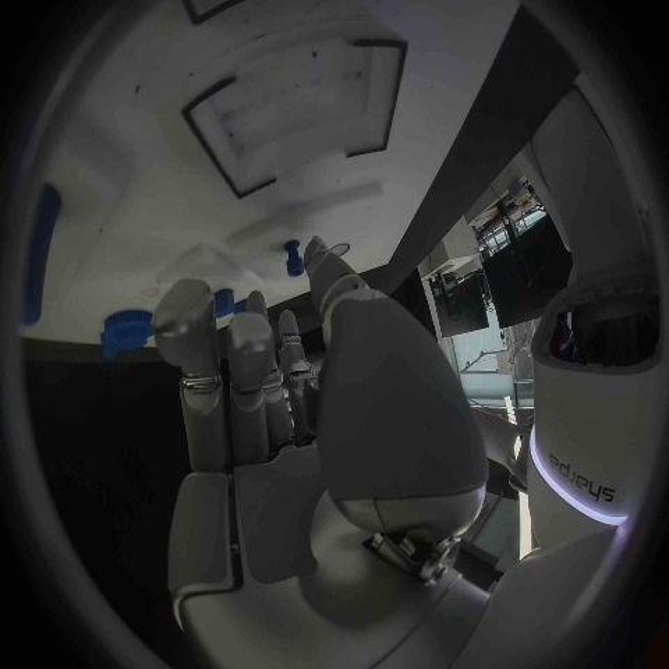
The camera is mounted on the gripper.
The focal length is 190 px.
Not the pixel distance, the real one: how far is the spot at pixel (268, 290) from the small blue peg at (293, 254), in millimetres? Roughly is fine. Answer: 88 mm
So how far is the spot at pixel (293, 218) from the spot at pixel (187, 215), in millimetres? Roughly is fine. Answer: 64 mm
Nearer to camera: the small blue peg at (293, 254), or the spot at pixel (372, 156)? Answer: The spot at pixel (372, 156)
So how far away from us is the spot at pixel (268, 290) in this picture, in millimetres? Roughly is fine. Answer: 208 mm
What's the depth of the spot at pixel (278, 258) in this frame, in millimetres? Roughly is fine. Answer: 153 mm
